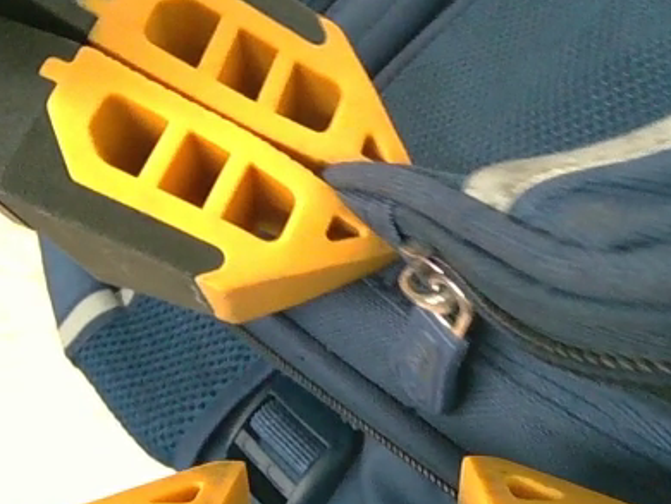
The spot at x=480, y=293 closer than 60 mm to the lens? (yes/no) No
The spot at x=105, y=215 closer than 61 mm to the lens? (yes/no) No
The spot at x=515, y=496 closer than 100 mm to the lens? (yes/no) Yes
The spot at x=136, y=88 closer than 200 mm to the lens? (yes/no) Yes
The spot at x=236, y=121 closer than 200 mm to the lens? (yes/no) Yes
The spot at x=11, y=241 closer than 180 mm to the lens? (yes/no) No
